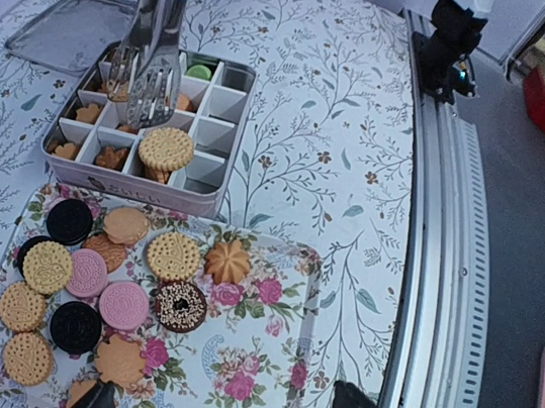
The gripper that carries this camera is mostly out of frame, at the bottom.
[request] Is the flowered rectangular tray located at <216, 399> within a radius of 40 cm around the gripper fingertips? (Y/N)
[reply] Y.
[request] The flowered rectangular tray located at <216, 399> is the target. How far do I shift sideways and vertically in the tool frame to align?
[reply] 0.7 cm left / 16.1 cm down.
